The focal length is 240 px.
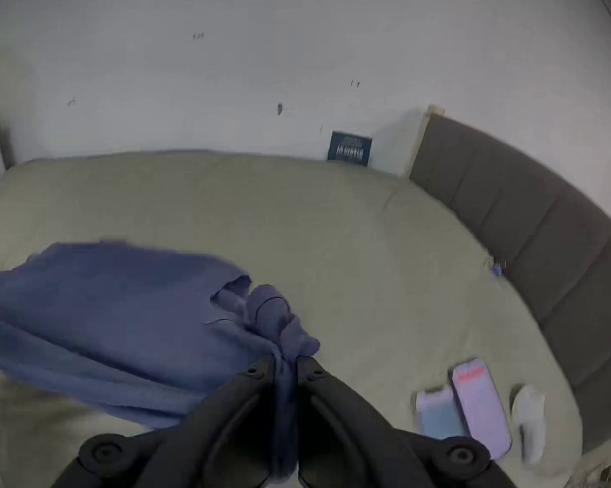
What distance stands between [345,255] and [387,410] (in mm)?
266

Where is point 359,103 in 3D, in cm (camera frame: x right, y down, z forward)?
(22.2, -56.2, 84.9)

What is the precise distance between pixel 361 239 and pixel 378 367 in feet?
0.874

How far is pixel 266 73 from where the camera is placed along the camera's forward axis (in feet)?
2.446

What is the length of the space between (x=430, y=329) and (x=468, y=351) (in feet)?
0.254

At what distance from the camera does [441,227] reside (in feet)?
1.859

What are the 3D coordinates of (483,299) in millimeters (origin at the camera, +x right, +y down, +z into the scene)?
(346, 101, 376)

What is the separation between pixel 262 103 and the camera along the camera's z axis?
81.7 cm

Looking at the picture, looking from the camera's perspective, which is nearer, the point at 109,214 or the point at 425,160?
the point at 109,214

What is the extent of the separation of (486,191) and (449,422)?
57.2 centimetres

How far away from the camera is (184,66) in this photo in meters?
0.671

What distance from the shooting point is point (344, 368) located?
258 millimetres

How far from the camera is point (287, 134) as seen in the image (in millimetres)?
903

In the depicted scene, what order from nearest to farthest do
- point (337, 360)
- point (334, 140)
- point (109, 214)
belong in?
1. point (337, 360)
2. point (109, 214)
3. point (334, 140)

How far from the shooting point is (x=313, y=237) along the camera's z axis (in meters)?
0.453

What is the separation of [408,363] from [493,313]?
0.760 feet

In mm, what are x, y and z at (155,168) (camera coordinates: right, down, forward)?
(-454, -237, 620)

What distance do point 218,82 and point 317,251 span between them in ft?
2.562

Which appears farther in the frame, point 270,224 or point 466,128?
point 466,128

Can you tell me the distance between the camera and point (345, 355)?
0.892 feet

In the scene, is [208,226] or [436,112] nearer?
[208,226]

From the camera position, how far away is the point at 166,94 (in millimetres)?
721

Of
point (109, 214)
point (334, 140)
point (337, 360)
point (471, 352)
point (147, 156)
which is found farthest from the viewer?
point (334, 140)
